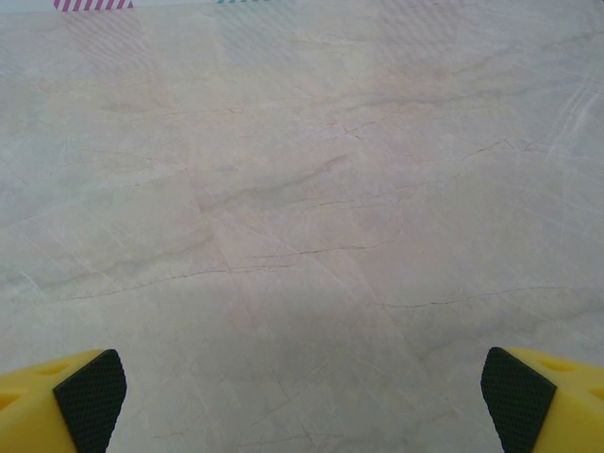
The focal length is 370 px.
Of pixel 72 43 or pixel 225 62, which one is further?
pixel 72 43

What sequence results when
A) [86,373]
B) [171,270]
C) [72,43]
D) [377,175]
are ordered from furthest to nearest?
[72,43] → [377,175] → [171,270] → [86,373]

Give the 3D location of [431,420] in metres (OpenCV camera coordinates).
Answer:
(0.052, 0.074, 0.142)

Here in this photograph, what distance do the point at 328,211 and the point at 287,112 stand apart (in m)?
0.096

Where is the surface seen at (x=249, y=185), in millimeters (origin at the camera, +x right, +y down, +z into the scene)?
(-29, -25, 223)

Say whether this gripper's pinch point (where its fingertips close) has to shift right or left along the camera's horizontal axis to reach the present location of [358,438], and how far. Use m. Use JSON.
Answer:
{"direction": "right", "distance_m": 0.021}

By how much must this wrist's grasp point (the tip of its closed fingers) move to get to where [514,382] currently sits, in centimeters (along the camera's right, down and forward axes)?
(4.6, -0.1, -1.2)

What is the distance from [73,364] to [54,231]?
0.161 metres

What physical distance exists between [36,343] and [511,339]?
0.702 feet

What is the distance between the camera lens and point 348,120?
254 mm

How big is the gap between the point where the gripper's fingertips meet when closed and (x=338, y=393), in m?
0.067

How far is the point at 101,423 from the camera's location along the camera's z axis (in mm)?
84

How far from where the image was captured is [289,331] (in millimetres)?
167

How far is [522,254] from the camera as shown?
0.183m

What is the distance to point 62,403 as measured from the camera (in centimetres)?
7.1

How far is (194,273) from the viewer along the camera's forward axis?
18.8 centimetres

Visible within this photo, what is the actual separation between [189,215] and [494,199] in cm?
17.1

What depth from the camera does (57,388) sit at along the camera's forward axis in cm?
7.0

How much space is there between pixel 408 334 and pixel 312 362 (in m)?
0.044

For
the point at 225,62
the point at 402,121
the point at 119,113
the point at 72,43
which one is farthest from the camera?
the point at 72,43

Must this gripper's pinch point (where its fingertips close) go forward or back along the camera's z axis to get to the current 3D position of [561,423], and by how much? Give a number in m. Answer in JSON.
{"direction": "back", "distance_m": 0.026}

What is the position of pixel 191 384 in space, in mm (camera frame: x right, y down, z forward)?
(-45, 66, 155)

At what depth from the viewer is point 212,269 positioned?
0.620 ft

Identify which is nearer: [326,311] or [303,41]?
[326,311]

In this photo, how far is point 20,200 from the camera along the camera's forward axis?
0.228 m

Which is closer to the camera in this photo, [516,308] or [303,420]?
[303,420]

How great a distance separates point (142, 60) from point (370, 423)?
329mm
